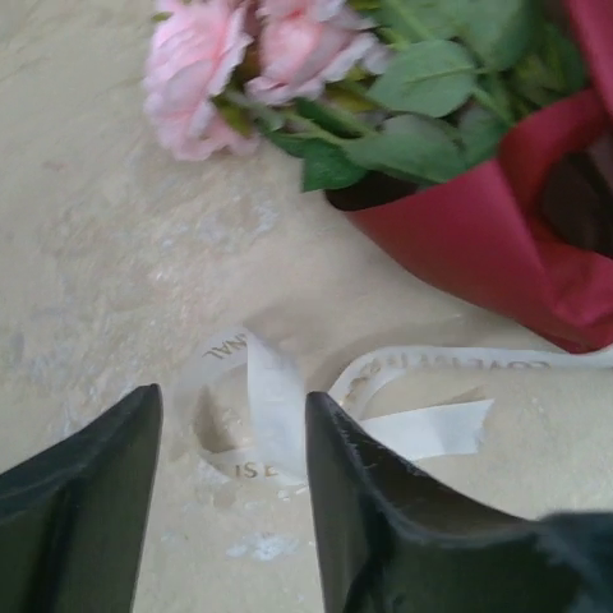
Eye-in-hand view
1. Across the image, toward the bouquet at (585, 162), which way does the pink bloom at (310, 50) need to go? Left or right?
right
2. To be placed on the bouquet, does the pink bloom have to go down or up in the frame?
down
